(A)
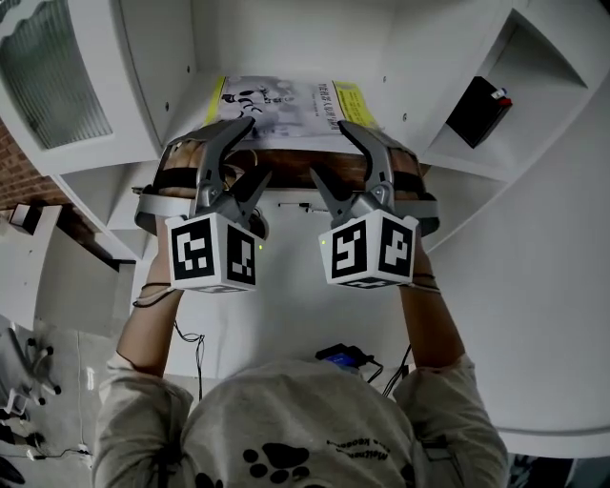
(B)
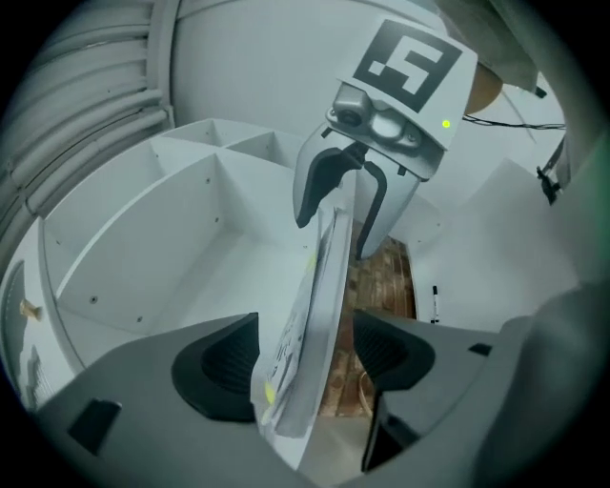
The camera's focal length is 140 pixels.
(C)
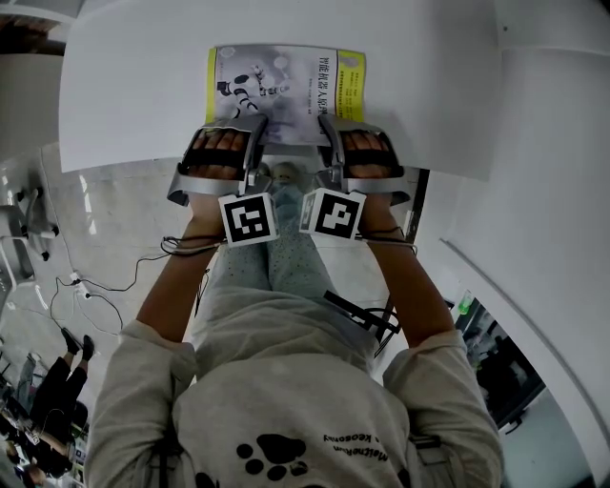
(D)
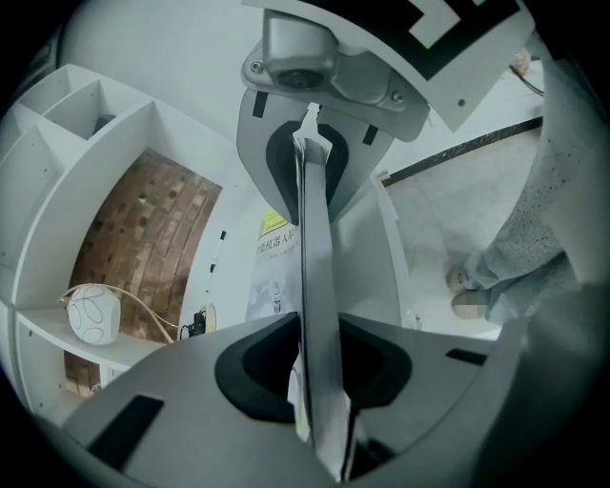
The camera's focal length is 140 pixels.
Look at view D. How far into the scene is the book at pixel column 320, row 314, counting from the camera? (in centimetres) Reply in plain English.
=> Depth: 8.1 cm.
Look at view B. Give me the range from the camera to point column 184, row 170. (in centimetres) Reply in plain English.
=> It's about 20.7 cm away.
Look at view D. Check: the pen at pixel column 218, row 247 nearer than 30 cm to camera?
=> no
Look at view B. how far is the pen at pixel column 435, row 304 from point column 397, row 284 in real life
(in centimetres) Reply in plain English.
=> Around 18.0 cm.
